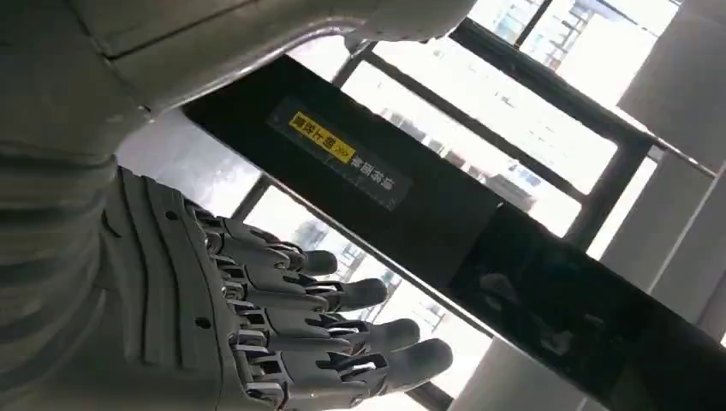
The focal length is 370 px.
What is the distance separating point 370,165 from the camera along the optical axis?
499 mm

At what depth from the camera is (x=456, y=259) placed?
0.480m

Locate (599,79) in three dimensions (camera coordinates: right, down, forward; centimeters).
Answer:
(169.5, -92.7, 263.8)

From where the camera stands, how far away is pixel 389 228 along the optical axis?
1.588 ft

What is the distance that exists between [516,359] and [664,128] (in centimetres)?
179.1

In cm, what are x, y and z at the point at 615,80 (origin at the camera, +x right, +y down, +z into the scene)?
(179.9, -91.4, 261.7)

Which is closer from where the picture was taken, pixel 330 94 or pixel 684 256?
pixel 330 94

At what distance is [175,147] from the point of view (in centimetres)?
56.5

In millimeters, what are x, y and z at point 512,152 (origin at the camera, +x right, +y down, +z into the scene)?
(1074, -399, 2674)

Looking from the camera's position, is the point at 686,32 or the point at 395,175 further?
the point at 686,32

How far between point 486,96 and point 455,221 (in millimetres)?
2523

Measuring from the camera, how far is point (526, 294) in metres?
0.475

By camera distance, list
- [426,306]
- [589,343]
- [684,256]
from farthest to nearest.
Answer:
[426,306] > [684,256] > [589,343]

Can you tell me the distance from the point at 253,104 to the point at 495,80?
2.634 metres

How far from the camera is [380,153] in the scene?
50.3 cm

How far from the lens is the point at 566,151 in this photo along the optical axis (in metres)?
2.625

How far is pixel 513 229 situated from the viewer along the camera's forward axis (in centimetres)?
48.9

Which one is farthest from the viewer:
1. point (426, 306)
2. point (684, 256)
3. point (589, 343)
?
point (426, 306)

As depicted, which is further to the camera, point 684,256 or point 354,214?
point 684,256

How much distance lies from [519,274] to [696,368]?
248 mm

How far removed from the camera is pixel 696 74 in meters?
2.378

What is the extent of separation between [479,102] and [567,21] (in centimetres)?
89.1

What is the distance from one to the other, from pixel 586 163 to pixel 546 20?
1.120 m
